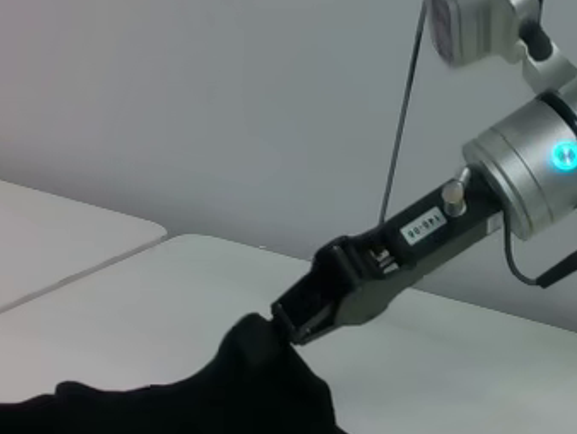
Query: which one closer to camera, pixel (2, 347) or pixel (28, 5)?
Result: Pixel (2, 347) is closest.
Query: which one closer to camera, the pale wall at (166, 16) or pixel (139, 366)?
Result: Pixel (139, 366) is closest.
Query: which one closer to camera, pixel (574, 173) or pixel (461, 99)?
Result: Pixel (574, 173) is closest.
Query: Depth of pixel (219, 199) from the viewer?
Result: About 89.7 cm.
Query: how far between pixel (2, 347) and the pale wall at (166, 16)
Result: My estimate is 37.0 cm.
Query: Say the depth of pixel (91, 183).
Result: About 92.9 cm.
